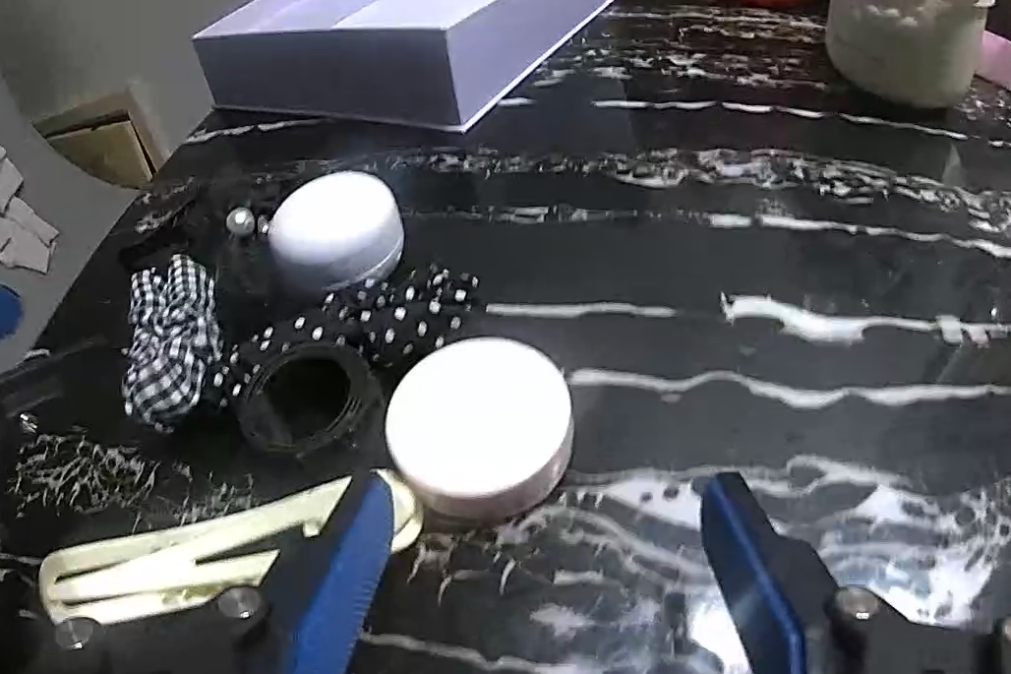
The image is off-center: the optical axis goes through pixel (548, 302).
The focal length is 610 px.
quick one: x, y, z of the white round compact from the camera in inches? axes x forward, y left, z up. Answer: (6.1, 0.7, -1.1)
